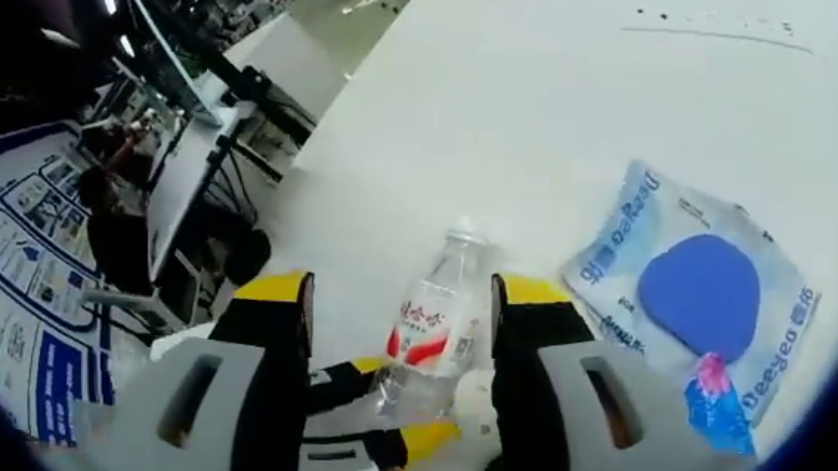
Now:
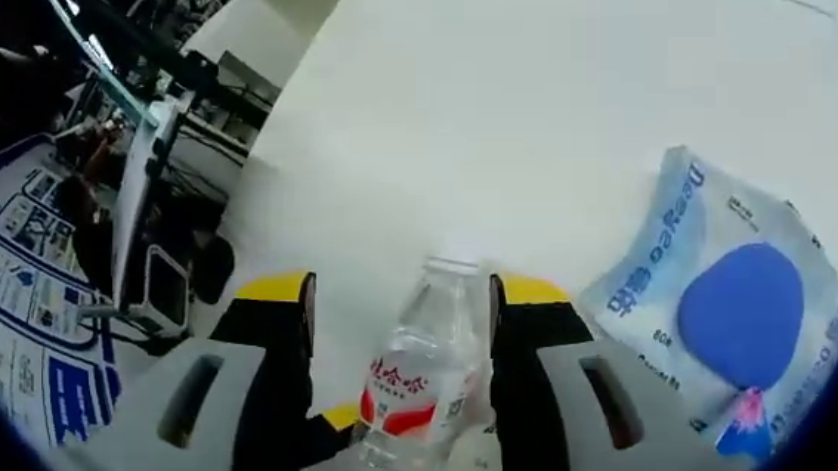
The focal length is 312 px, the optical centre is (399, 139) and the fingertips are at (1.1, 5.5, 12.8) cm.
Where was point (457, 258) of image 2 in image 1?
[471, 231]
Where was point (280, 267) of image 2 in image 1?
[313, 255]
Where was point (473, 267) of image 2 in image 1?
[483, 240]
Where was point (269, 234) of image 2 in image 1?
[304, 228]
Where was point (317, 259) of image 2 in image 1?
[343, 249]
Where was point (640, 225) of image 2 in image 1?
[606, 217]
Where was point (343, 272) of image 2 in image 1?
[365, 259]
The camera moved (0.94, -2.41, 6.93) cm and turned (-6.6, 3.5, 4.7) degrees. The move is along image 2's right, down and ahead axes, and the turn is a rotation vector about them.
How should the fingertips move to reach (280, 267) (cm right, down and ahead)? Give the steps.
In image 1: (313, 255)
Lens distortion: too large to triangulate
Depth ≈ 28.0 cm
Right of the camera ≈ -12.1 cm
Down from the camera ≈ 13.1 cm
From the fingertips = (right, down, depth) - fingertips = (-12.1, 13.1, 28.0) - (1.1, 5.5, 12.8) = (-13.2, 7.6, 15.2) cm
Would closing now pinch that exact spot? no
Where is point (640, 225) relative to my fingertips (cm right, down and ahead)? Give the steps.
In image 1: (606, 217)
Lens distortion: too large to triangulate
Depth ≈ 13.4 cm
Right of the camera ≈ 13.8 cm
Down from the camera ≈ 4.9 cm
From the fingertips = (right, down, depth) - fingertips = (13.8, 4.9, 13.4) - (1.1, 5.5, 12.8) = (12.7, -0.6, 0.6) cm
Would closing now pinch that exact spot? no
